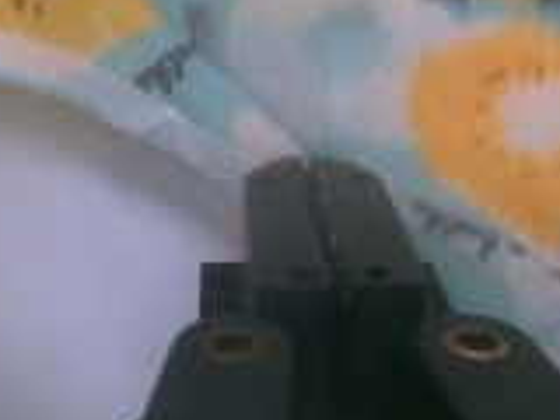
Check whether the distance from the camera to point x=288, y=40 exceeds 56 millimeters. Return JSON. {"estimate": true}
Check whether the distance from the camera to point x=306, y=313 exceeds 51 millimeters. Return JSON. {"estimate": true}
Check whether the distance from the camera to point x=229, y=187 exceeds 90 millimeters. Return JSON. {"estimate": true}
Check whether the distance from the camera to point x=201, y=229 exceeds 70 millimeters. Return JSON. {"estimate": true}
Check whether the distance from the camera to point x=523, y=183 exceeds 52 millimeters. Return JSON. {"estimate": true}
